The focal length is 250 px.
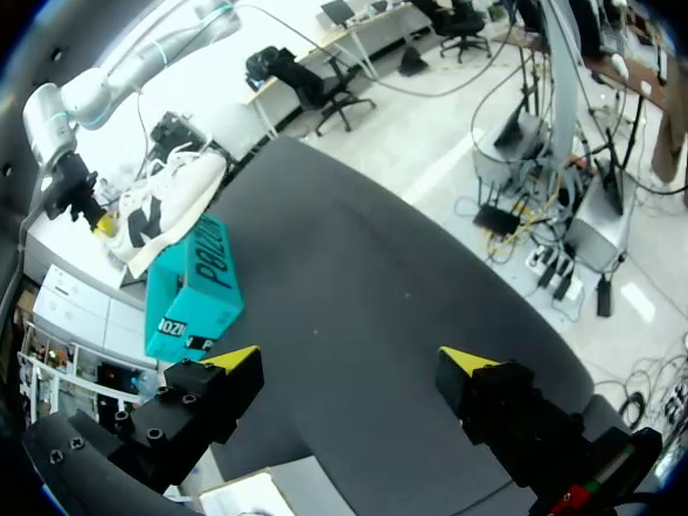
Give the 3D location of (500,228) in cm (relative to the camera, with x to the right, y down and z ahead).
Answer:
(67.6, -12.9, 91.0)

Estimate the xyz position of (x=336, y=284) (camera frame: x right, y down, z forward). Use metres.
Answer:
(-0.012, 0.046, 0.429)

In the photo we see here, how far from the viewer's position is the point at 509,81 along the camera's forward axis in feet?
4.60

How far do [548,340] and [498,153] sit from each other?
0.90 m

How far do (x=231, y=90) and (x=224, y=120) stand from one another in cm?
40.6

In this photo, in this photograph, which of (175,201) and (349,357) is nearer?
(175,201)

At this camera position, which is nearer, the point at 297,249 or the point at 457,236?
the point at 297,249

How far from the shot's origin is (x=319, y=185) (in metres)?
0.59

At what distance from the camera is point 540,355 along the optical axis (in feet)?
0.71

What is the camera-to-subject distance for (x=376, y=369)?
0.33m

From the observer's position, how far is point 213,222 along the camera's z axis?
2.328 ft

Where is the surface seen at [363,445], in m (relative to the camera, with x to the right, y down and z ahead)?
(0.026, 0.268, 0.277)

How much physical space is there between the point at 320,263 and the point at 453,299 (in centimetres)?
25.5

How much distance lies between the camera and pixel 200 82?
6.517 ft

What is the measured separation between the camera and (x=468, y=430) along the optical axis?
0.06 m

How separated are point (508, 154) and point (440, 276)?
841 millimetres

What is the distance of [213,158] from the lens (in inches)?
11.41

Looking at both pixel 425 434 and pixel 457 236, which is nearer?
pixel 425 434

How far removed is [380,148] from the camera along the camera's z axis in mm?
1749

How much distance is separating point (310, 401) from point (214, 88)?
10.677ft

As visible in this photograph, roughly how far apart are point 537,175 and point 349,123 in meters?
1.81

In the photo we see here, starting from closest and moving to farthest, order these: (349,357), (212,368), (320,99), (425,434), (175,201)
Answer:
(212,368) < (425,434) < (175,201) < (349,357) < (320,99)

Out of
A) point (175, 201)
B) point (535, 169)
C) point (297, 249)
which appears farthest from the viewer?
point (535, 169)
